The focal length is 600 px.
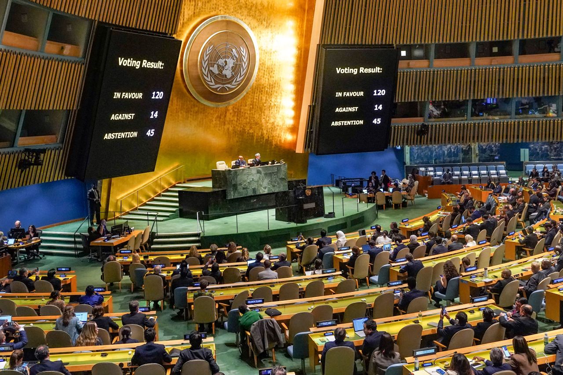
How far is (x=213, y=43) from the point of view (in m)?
22.1

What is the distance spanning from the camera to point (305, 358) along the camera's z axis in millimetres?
9195

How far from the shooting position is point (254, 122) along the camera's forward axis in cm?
2438

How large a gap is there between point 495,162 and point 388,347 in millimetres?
24709

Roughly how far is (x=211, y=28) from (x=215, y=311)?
1381cm

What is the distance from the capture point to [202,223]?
19.9m

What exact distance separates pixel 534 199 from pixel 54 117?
1535 cm

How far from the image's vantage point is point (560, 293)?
1012cm

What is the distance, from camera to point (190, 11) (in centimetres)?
2128

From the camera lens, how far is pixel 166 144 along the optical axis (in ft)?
73.3

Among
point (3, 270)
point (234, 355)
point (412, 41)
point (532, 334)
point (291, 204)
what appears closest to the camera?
point (532, 334)

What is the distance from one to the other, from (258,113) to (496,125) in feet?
33.4

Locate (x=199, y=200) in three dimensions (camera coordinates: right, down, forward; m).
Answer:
(-2.73, 0.44, 19.95)

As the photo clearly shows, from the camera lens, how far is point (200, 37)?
21.7 m

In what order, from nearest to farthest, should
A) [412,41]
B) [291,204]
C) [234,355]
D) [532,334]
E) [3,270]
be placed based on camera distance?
[532,334]
[234,355]
[3,270]
[291,204]
[412,41]

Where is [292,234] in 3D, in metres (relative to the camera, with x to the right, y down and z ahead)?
(0.33, 1.44, 18.62)

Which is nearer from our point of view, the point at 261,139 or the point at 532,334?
the point at 532,334

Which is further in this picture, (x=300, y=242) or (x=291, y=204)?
(x=291, y=204)

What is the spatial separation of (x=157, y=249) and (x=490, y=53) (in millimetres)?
16842

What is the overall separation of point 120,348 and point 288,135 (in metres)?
17.8

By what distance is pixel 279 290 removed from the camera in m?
11.1

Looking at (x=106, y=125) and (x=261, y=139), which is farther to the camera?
(x=261, y=139)

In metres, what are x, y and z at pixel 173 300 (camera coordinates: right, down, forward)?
(-2.24, 2.34, 12.52)
